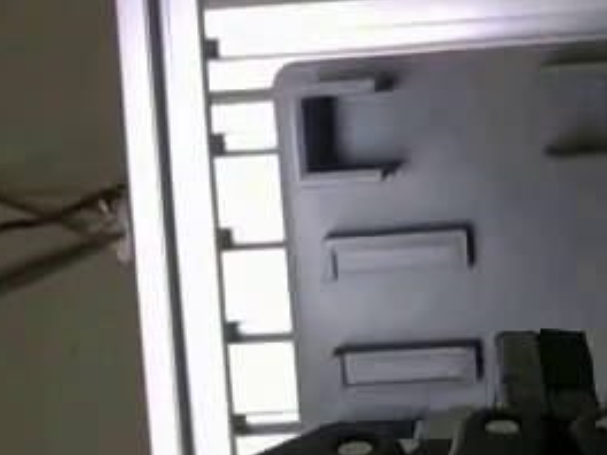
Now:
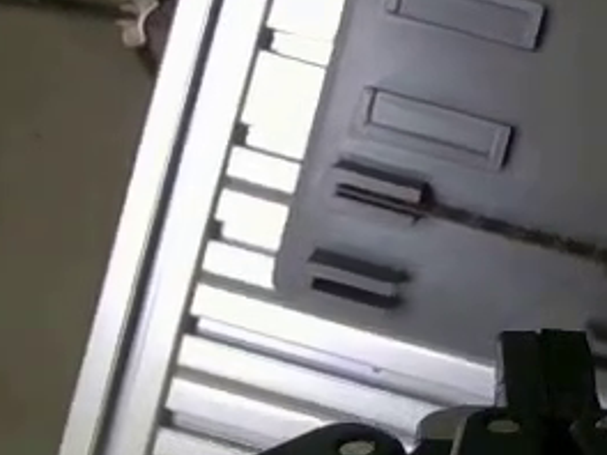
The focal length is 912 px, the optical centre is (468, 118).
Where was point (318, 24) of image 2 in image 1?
[273, 306]
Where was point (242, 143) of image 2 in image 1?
[243, 431]
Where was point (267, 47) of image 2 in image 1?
[235, 338]
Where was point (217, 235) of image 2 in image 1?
out of view
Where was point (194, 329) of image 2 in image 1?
out of view
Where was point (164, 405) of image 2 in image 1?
out of view
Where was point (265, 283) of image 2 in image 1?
out of view
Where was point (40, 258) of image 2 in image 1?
out of view
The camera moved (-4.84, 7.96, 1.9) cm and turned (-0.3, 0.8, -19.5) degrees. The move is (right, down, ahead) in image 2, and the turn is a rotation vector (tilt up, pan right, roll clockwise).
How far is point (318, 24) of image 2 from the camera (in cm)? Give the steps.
Match in image 1: (273, 306)
Lens distortion: small
Without the rotation = (273, 306) rotated by (0.3, -0.8, 19.5) degrees = (209, 224)
Disparity in y = 224 - 24 = 200 px
Pixels from centre = 224 - 118 = 106 px
Depth = (focal length · move down - pixels from centre · move ahead) / disparity = (912 · 7.96 - 106 · 1.9) / 200 = (7259.52 - 201.4) / 200 = 7058.12 / 200 = 35.3 cm
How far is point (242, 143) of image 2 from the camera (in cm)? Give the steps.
Match in image 1: (243, 431)
Lens distortion: small
Without the rotation = (243, 431) rotated by (0.3, -0.8, 19.5) degrees = (139, 332)
Disparity in y = 332 - 143 = 189 px
Pixels from centre = 332 - 118 = 214 px
Depth = (focal length · move down - pixels from centre · move ahead) / disparity = (912 · 7.96 - 214 · 1.9) / 189 = (7259.52 - 406.6) / 189 = 6852.92 / 189 = 36.3 cm
